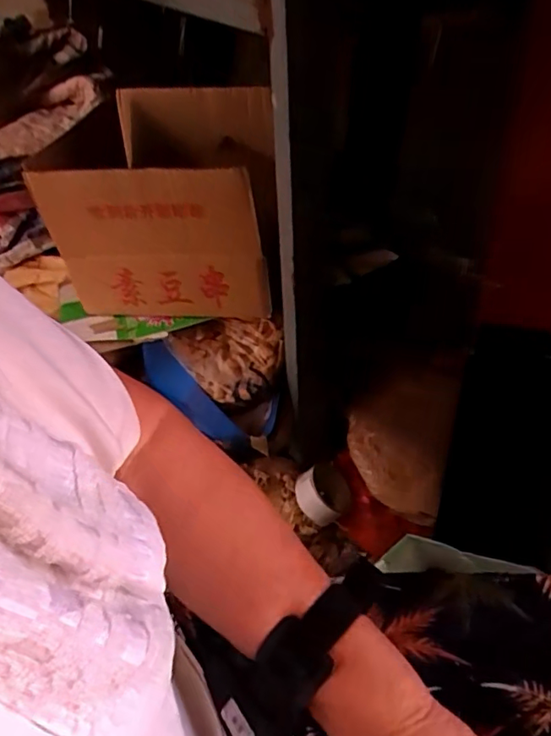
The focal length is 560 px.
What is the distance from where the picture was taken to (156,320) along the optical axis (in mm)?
807

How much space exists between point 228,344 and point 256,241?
0.181m

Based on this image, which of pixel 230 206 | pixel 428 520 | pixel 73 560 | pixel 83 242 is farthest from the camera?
pixel 428 520

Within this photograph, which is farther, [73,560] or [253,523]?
[253,523]

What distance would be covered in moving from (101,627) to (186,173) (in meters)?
0.533

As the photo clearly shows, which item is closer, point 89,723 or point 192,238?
point 89,723

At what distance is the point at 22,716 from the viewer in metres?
0.200

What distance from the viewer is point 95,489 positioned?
0.249 m

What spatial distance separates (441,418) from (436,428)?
0.058 ft

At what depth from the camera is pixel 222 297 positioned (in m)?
0.773

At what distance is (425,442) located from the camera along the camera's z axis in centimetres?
86.2

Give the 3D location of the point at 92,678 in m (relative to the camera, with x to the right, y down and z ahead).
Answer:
(-0.066, 0.111, 0.201)

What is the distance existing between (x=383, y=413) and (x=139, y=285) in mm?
420

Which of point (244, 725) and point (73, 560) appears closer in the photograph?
point (73, 560)

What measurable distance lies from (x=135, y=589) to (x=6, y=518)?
75mm

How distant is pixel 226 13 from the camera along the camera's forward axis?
22.54 inches

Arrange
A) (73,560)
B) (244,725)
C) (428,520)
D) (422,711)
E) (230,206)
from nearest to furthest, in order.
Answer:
(73,560) < (422,711) < (244,725) < (230,206) < (428,520)

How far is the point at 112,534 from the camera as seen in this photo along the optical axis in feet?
0.780

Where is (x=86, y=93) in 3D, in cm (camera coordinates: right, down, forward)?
(-35.7, -51.8, 105.6)

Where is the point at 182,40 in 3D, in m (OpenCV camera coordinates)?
(-0.313, -1.108, 1.891)

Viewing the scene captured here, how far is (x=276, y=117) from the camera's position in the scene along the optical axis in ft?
1.815

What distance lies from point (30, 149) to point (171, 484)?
2.886 ft

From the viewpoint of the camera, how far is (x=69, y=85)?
1.077 metres
